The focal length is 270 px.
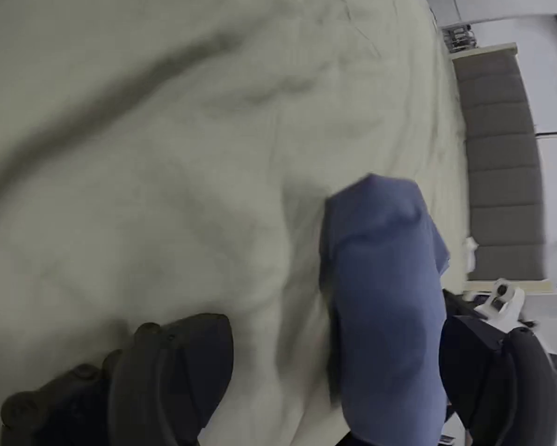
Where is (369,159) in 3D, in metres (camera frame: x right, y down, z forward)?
(0.070, -0.049, 0.194)

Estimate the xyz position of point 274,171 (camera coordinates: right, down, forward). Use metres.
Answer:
(-0.002, -0.023, 0.121)

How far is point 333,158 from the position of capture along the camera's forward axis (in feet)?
0.520

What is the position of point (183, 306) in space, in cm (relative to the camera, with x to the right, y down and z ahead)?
(-3.5, 2.9, 9.0)

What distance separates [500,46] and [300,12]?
1.441 m

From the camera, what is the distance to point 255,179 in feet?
0.369

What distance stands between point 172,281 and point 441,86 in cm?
69.3

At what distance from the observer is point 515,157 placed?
2.503 ft

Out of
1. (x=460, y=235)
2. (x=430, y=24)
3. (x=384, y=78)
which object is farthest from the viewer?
(x=460, y=235)

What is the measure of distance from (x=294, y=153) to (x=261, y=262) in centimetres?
5.7

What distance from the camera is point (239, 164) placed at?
107 millimetres

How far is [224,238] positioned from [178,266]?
0.021 metres

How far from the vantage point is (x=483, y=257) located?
34.09 inches

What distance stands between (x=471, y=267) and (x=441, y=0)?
3.042 m

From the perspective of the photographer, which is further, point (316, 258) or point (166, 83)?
point (316, 258)

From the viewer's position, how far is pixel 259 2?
0.349 feet

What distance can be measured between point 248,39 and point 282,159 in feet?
0.199

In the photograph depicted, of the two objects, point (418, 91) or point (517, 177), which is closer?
point (418, 91)

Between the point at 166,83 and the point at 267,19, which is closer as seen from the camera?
the point at 166,83

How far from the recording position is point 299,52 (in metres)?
0.130

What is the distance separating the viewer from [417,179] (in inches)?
11.83

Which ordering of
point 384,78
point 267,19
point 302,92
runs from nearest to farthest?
1. point 267,19
2. point 302,92
3. point 384,78

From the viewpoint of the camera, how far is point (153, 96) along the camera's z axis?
7.9 cm
